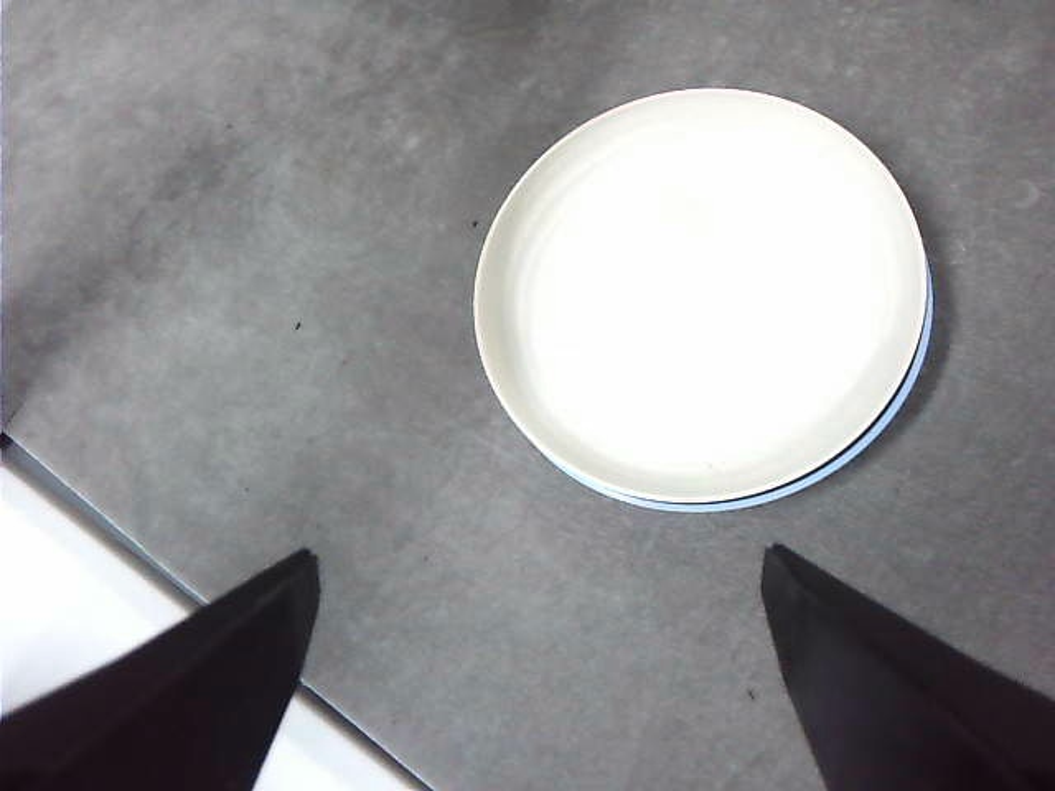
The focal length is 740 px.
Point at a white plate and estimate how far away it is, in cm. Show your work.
Pixel: (701, 289)
Edges: (475, 310), (927, 282)
Span in pixels = sqrt((927 - 475)**2 + (310 - 282)**2) = 453 px
Real span ~ 21.1 cm
Distance from the camera = focal length * real span / span in pixels = 740 * 21.1 / 453 = 34.5 cm
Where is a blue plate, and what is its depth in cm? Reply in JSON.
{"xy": [800, 485], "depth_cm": 31.4}
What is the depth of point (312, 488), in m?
0.40
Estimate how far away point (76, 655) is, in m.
0.40
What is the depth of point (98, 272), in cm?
49.8
